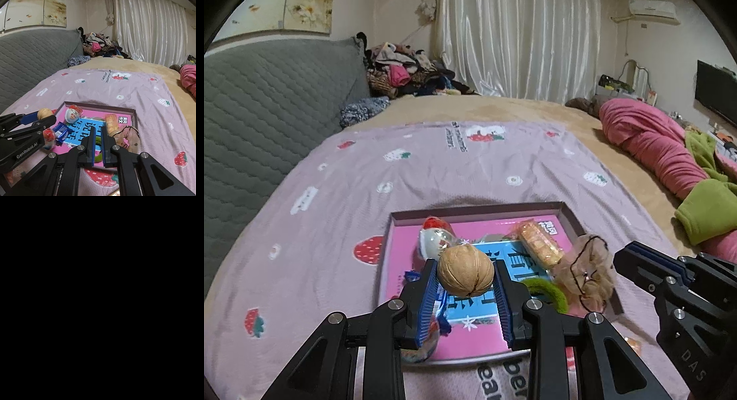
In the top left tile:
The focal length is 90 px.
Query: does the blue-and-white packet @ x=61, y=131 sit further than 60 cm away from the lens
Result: Nope
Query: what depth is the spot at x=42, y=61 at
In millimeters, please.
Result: The spot at x=42, y=61 sits about 767 mm away.
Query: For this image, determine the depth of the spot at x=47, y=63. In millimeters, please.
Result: Maybe 832 mm.
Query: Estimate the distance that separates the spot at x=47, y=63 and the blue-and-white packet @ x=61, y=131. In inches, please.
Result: It comes to 33.3 in.
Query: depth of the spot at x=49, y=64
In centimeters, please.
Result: Its depth is about 85.2 cm.
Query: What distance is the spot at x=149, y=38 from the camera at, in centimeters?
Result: The camera is 173.1 cm from the spot at x=149, y=38.
